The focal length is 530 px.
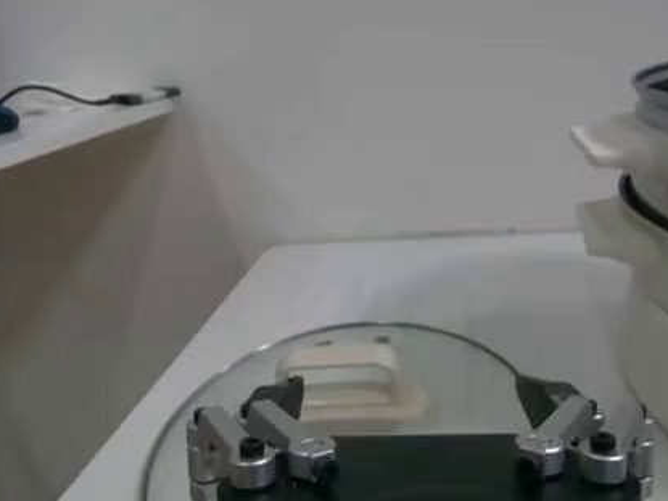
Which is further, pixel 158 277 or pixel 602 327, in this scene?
pixel 158 277

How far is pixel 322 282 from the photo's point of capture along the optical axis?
61.7 cm

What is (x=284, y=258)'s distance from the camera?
700 mm

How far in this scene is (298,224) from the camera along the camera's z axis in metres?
0.732

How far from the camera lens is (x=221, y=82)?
0.682m

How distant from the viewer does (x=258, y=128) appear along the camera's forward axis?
2.273 feet

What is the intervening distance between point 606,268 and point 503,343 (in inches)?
7.28

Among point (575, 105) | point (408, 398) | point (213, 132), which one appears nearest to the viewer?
point (408, 398)

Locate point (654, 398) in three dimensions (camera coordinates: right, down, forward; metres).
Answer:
(0.209, 0.096, 0.323)

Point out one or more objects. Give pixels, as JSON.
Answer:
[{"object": "glass lid", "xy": [346, 382]}]

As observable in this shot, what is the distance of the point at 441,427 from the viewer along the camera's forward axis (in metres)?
0.369

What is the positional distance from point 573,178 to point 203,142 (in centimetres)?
47.6

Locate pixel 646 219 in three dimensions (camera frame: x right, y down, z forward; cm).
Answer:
(18.3, -1.8, 29.3)

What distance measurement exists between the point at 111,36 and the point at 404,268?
468 millimetres

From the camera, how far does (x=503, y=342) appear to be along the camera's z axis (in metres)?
0.456

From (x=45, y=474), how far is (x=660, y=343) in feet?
3.615

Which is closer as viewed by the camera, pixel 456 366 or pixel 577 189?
pixel 456 366

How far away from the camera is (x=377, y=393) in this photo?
1.188ft
